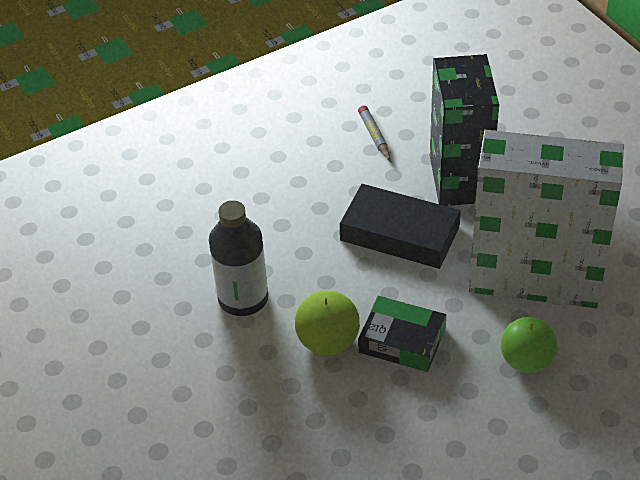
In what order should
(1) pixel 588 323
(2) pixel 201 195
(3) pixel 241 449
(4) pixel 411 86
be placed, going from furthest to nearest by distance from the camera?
(4) pixel 411 86 > (2) pixel 201 195 > (1) pixel 588 323 > (3) pixel 241 449

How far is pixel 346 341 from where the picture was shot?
56.26 inches

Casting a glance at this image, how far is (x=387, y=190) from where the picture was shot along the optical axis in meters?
1.59

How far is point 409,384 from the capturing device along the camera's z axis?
1.43 meters

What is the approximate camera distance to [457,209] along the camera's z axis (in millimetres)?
1566

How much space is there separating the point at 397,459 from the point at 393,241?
29.3 centimetres

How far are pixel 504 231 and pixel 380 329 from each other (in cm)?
18.0

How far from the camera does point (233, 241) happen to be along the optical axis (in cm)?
142.3

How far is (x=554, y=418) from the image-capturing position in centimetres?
139.4

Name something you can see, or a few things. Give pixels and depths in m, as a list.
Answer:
- bottle (238, 261): 1.434 m
- box (400, 225): 1.552 m

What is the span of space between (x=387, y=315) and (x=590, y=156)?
0.30 m

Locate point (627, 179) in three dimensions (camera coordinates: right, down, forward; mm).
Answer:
(398, -78, 1634)

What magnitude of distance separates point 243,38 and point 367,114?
1316 mm

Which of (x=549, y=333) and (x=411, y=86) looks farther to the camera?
(x=411, y=86)

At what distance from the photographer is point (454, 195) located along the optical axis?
63.03 inches

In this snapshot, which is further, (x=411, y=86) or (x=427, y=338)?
(x=411, y=86)

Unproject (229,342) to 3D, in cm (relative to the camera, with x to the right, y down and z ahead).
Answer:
(-10.6, 12.0, 148.2)

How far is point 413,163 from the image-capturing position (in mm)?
1669
